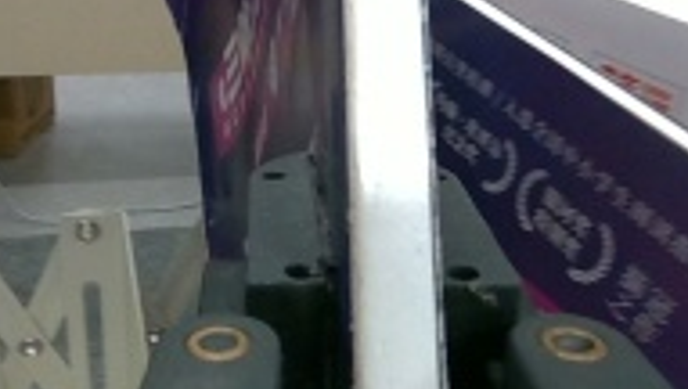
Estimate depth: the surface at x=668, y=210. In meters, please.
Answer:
0.138 meters
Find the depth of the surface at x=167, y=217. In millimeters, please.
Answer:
1703 millimeters
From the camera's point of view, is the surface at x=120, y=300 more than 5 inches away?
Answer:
Yes
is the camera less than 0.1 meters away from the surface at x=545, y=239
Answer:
No
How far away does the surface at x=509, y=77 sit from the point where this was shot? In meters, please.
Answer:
0.173 meters
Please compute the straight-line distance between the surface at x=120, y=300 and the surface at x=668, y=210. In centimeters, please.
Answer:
21.5 centimeters
